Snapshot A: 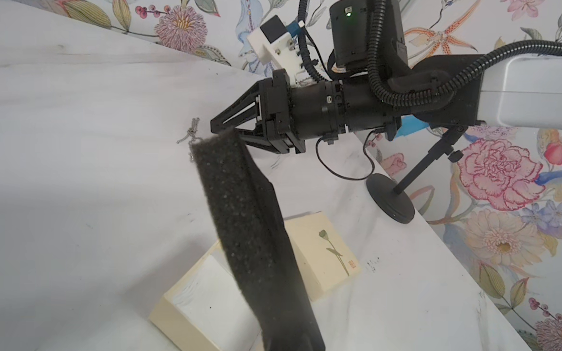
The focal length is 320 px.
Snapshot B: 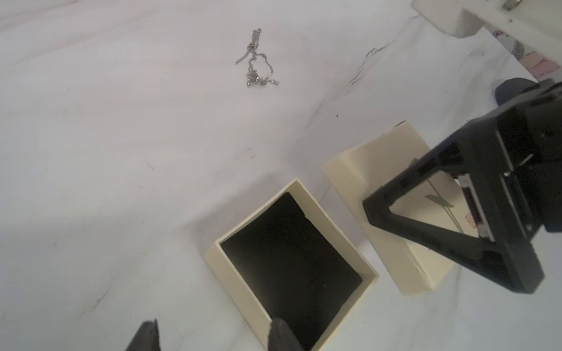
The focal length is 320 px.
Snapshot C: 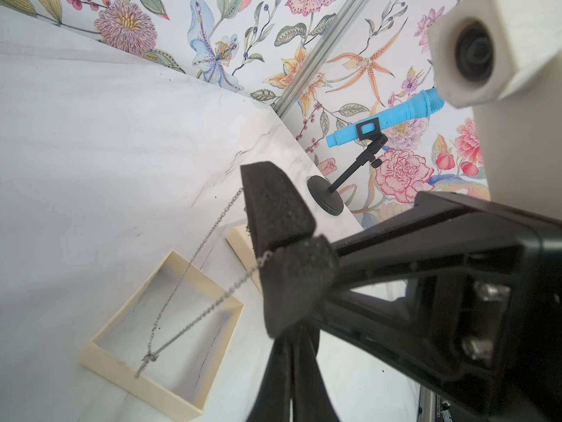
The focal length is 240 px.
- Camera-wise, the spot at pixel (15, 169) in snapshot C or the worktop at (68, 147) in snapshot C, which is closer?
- The spot at pixel (15, 169) in snapshot C is in front.
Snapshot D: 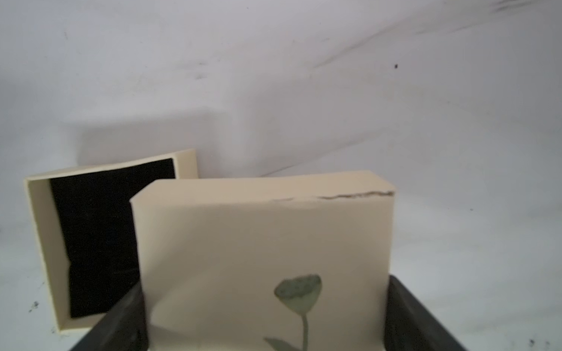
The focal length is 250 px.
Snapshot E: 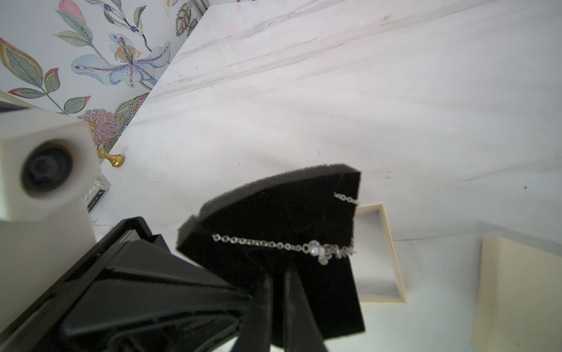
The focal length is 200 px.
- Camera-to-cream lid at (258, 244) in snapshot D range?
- I'd say 8.1cm.
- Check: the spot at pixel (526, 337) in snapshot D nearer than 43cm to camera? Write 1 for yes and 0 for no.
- 1
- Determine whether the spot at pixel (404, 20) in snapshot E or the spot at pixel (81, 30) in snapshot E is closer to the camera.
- The spot at pixel (404, 20) in snapshot E is in front.
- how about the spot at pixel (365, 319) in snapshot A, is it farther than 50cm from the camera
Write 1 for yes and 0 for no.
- 0
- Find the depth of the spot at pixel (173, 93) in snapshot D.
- Roughly 14.9cm.
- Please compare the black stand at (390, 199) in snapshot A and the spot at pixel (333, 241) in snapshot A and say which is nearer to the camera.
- That would be the spot at pixel (333, 241) in snapshot A.
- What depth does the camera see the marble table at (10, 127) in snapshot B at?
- Roughly 20.5cm.
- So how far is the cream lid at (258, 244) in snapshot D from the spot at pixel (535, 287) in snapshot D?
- Straight line: 18.8cm.
